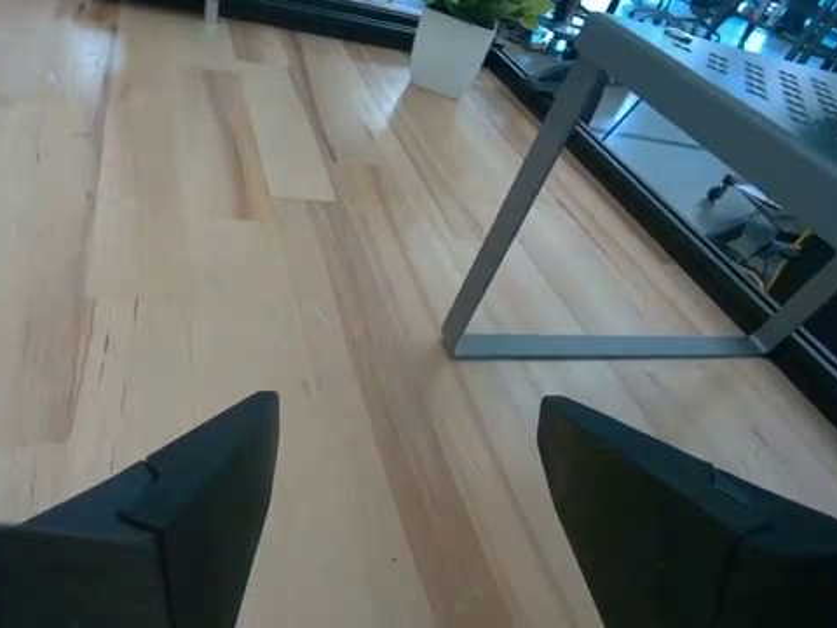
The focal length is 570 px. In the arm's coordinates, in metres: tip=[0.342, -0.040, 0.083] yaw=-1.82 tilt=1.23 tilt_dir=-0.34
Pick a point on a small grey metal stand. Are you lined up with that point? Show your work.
Small grey metal stand: pixel (776, 114)
Where the gripper would land if lowered vertically: (321, 620)
Gap right in the picture: about 0.075 m
Gap up in the picture: about 0.062 m
Picture right, in the arm's axes = (cos(yaw), sin(yaw)) = (cos(-1.82), sin(-1.82)) = (-0.247, -0.969)
Picture up, in the arm's axes = (-sin(yaw), cos(yaw)) = (0.969, -0.247)
Move = gap right * picture right + gap up * picture up = 0.075 * (-0.247, -0.969) + 0.062 * (0.969, -0.247) = (0.042, -0.088) m
Goal = tip + move = (0.342, -0.040) + (0.042, -0.088) = (0.384, -0.128) m
Distance to move = sqrt(0.042^2 + (-0.088)^2) = 0.098 m
Lined up (within 0.02 m)? 0.098 >= 0.02, so no
